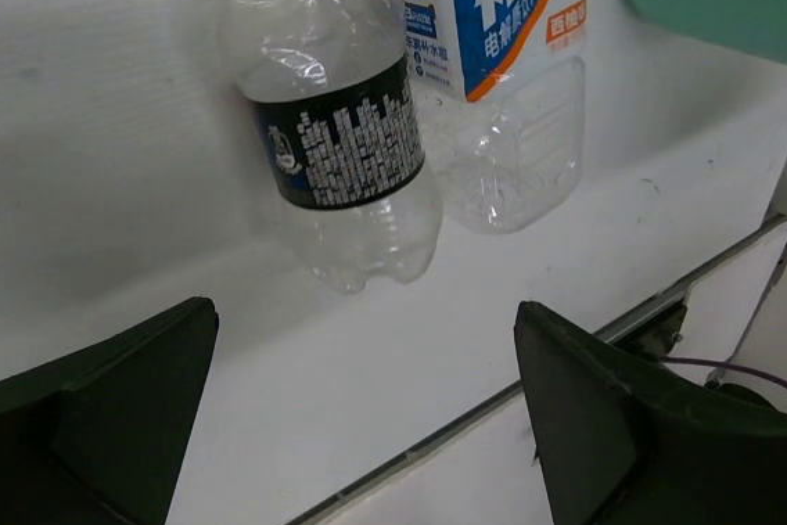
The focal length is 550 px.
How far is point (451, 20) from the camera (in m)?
0.174
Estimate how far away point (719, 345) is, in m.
0.707
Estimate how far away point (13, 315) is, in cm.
19.3
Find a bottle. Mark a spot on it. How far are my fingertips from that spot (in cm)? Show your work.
Where the fingertips would meet: pixel (362, 311), depth: about 14.9 cm
Bottle: pixel (311, 31), depth: about 15.4 cm
Forward = object depth - fingertip depth = 15.4 - 14.9 = 0.5 cm
Right of the fingertips: about -1.5 cm
Down from the fingertips: about -7.9 cm
Straight-line distance = sqrt(forward^2 + right^2 + down^2) = sqrt(0.5^2 + (-1.5)^2 + (-7.9)^2) = 8.1 cm
